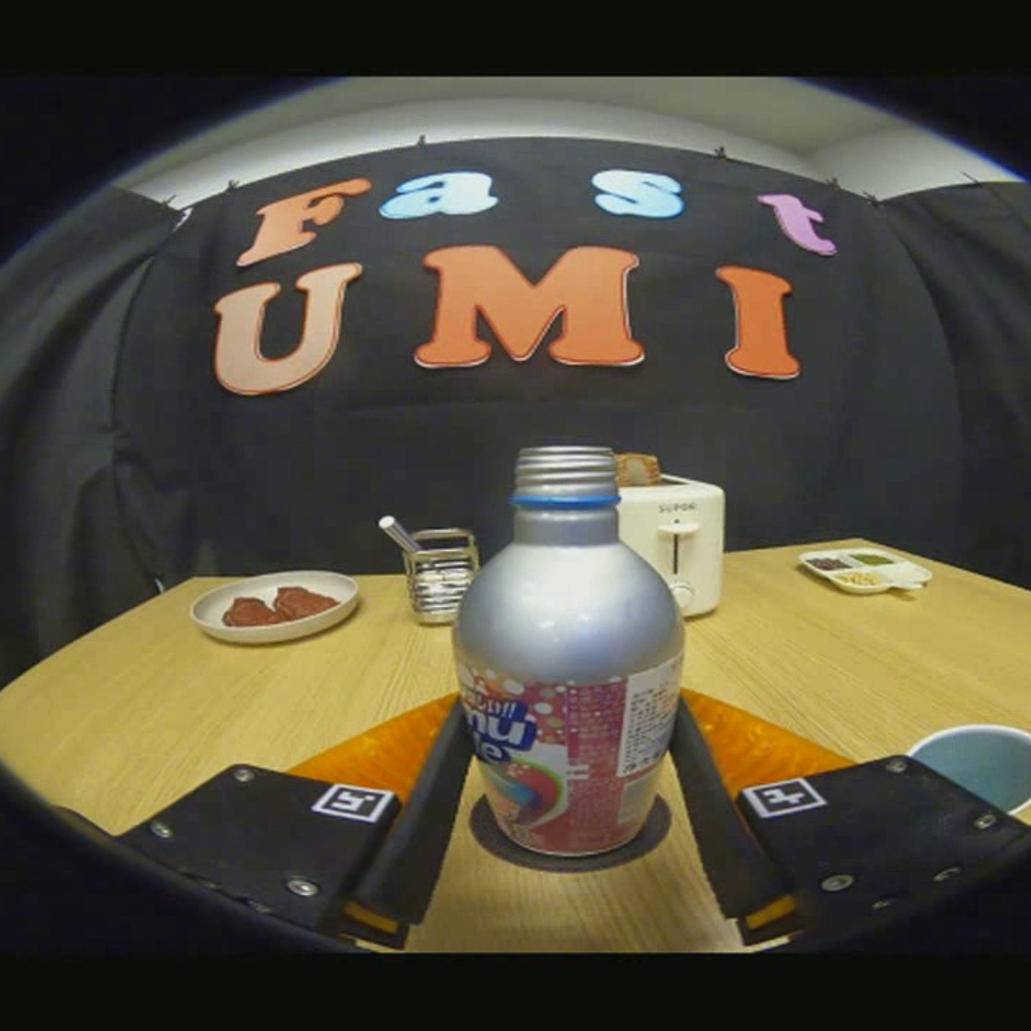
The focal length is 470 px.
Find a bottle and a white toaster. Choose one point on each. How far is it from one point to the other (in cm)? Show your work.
Bottle: pixel (572, 617), depth ~ 10.2 cm
White toaster: pixel (673, 513), depth ~ 39.4 cm
Difference across the image ~ 10.7 cm
Depth difference = 39.4 - 10.2 = 29.2 cm
Total distance = sqrt(difference across the image**2 + depth difference**2) = sqrt(10.7**2 + 29.2**2) = 31.1 cm
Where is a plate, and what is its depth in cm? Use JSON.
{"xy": [902, 574], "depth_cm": 45.5}
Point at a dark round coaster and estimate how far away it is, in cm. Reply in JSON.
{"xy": [481, 835], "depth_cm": 16.7}
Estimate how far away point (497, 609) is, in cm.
10.7
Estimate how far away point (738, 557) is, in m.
0.637
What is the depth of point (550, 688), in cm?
10.0
